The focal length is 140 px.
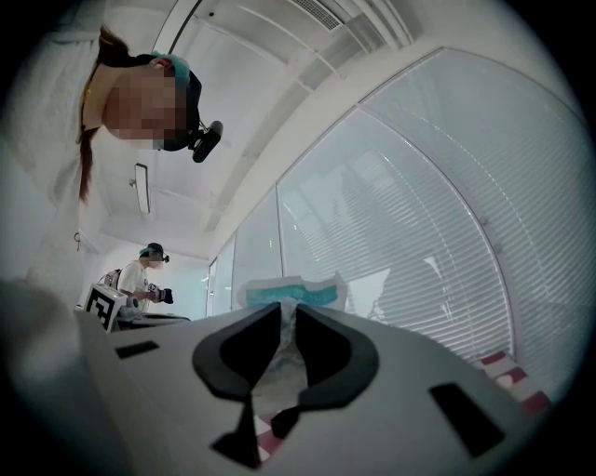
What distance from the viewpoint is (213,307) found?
94.22 inches

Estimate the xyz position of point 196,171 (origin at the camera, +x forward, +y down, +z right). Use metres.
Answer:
(2.217, -1.253, -1.825)

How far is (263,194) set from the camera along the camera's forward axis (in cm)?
171.8

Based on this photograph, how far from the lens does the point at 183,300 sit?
8.884 ft

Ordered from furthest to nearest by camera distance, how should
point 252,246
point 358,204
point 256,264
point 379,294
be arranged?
point 252,246 > point 256,264 > point 358,204 > point 379,294

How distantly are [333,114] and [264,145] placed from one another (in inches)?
58.36

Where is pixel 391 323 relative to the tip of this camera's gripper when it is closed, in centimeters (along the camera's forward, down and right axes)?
(34.9, 30.2, 41.3)

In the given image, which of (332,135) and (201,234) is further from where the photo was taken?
(201,234)

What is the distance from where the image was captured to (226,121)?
1.657 m

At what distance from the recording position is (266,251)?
130.8cm

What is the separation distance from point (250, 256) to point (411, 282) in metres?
1.480

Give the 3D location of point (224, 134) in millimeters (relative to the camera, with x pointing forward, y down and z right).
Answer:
(1821, -1656, -1093)

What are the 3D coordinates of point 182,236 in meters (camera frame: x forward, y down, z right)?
(3.260, -0.018, -3.006)

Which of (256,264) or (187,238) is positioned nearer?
(256,264)

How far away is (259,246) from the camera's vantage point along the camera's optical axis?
1.445 m

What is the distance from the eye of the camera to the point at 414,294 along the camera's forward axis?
42.4 centimetres

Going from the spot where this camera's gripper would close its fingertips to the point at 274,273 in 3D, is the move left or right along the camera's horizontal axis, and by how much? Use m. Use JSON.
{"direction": "left", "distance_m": 0.150}

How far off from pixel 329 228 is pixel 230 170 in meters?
2.427

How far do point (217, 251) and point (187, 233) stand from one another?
4.510 feet

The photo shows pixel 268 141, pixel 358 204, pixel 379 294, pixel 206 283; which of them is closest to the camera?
pixel 379 294

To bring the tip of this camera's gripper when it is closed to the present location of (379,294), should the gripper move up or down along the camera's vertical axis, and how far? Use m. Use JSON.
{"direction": "down", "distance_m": 0.197}

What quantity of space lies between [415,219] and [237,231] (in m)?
2.191

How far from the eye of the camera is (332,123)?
1.021m

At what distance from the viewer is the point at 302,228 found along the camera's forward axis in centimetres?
102.3

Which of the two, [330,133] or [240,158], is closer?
[330,133]

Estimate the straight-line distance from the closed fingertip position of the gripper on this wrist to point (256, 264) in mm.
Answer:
1359

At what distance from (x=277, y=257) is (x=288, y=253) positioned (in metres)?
0.141
